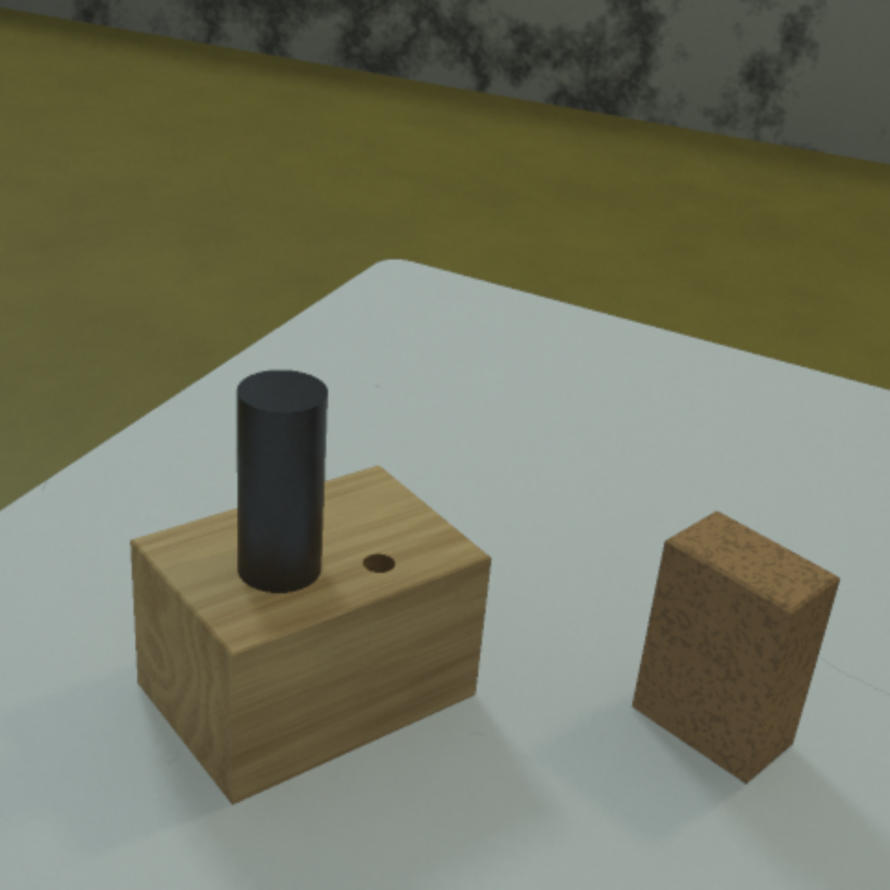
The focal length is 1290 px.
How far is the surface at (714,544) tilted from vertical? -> 90°
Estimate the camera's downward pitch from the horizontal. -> 30°
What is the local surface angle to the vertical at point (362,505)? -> 90°
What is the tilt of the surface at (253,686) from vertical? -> 0°
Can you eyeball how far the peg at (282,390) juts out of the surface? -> 4.5 centimeters
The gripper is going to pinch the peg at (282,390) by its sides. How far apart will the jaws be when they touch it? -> 1.8 centimeters
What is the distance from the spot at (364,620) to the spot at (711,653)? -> 8.1 centimeters
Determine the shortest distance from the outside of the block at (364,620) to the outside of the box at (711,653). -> 3.9 centimeters
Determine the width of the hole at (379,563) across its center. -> 0.7 centimeters
